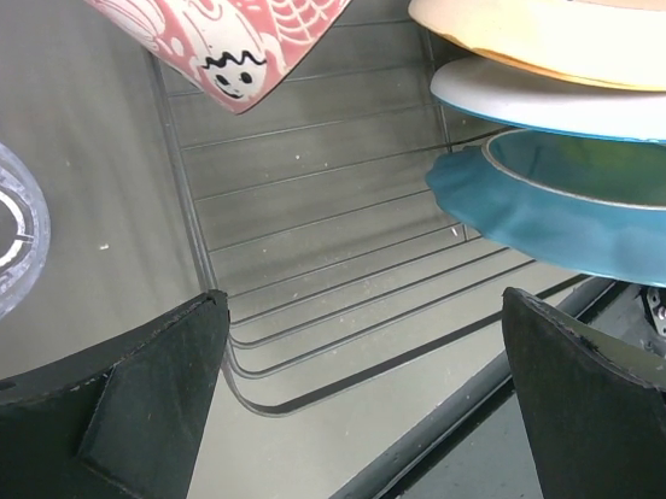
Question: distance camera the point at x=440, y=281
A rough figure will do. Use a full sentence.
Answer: The point at x=440, y=281 is at a depth of 37 cm.

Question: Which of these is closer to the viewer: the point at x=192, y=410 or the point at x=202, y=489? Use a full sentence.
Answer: Weighing the point at x=192, y=410 against the point at x=202, y=489 for camera distance, the nearer is the point at x=192, y=410.

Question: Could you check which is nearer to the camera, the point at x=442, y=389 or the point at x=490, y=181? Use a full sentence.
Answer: Of the two, the point at x=442, y=389 and the point at x=490, y=181, the one nearest the camera is the point at x=490, y=181.

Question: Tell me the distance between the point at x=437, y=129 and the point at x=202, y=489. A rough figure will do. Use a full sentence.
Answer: Taking depth into account, the point at x=437, y=129 and the point at x=202, y=489 are 30 cm apart.

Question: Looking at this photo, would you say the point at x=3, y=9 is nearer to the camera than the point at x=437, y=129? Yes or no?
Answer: yes

